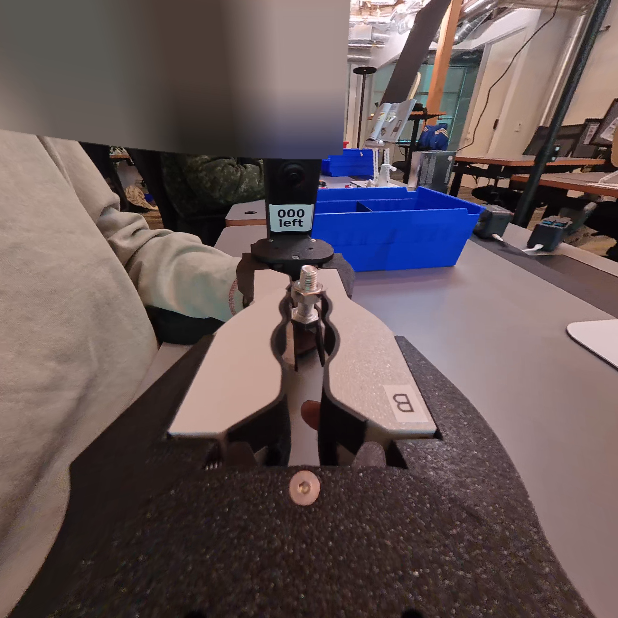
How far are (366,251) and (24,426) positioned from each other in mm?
410

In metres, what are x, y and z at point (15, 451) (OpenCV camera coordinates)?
(-0.176, 0.085, 0.155)

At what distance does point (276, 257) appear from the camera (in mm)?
212

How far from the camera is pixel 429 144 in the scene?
4.152 meters

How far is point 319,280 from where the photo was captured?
19.5cm

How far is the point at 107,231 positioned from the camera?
12.35 inches

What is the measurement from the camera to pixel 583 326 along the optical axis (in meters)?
0.313

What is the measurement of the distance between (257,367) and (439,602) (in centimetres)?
6.1

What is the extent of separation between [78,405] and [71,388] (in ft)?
0.049

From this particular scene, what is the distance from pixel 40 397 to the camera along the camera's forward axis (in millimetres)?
170

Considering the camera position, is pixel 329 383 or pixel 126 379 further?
pixel 126 379

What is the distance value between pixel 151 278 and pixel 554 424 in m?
0.413

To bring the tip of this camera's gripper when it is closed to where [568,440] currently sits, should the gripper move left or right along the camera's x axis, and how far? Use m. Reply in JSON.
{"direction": "right", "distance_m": 0.201}

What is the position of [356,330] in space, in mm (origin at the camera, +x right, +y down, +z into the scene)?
(18, 8, 97)

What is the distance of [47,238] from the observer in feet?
0.642

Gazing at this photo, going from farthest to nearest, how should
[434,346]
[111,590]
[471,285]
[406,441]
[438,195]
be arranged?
[438,195] > [471,285] > [434,346] > [406,441] > [111,590]

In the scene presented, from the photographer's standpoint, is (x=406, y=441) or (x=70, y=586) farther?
(x=406, y=441)

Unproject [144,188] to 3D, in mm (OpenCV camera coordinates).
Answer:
(-2076, -1517, 3262)

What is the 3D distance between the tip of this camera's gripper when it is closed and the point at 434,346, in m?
0.208

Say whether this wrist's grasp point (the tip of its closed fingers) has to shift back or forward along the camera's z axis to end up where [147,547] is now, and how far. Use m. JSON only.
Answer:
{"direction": "back", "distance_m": 0.102}

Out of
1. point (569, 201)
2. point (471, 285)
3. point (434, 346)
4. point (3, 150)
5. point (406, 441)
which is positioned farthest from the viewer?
point (569, 201)

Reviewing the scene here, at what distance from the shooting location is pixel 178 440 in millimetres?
62

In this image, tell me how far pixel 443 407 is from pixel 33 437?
0.780 ft

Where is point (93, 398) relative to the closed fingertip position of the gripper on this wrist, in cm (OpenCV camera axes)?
(-17.2, 8.1, 6.4)

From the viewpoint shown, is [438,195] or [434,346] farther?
[438,195]

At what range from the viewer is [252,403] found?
0.070 meters

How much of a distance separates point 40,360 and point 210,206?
0.785 meters
